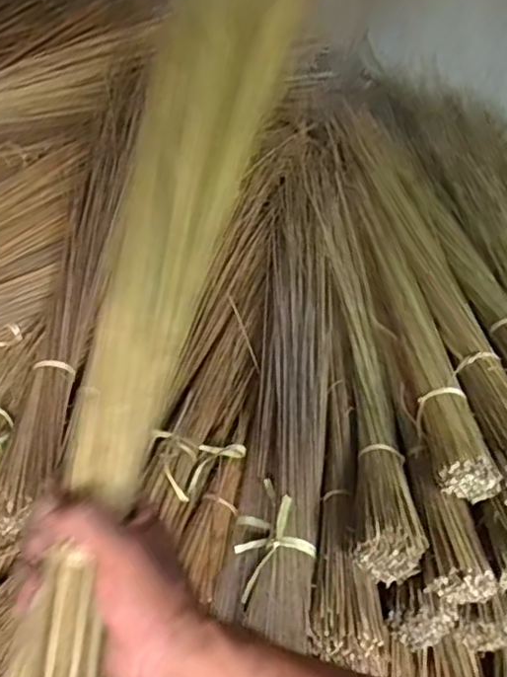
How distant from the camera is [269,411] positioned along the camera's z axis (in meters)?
0.743

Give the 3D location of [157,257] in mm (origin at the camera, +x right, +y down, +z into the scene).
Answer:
(-64, -52, 412)

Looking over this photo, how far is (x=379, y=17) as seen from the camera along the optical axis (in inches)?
54.27

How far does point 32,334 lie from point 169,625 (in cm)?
49.1

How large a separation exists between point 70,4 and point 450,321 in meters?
1.037

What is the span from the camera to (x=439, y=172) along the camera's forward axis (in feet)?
3.477

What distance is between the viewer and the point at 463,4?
125.5cm

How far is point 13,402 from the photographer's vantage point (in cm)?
69.8

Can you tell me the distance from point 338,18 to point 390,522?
3.547 ft

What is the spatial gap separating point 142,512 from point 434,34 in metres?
1.241

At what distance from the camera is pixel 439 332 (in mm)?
760

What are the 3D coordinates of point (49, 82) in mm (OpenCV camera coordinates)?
(-341, -421, 1057)

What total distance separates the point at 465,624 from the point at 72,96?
959mm

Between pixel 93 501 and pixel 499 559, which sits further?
pixel 499 559

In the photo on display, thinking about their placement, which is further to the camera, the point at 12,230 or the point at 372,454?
the point at 12,230

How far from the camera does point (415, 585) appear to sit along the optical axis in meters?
0.588

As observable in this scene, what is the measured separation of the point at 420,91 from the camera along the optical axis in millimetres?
1332

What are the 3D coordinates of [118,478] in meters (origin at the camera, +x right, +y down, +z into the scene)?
(-0.082, 0.085, 0.368)

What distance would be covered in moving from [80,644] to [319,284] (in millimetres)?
632

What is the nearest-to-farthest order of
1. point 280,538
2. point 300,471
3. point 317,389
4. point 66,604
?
point 66,604 → point 280,538 → point 300,471 → point 317,389

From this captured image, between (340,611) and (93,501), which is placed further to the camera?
(340,611)

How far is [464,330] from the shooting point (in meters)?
0.753

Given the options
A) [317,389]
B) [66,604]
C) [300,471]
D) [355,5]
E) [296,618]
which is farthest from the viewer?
[355,5]
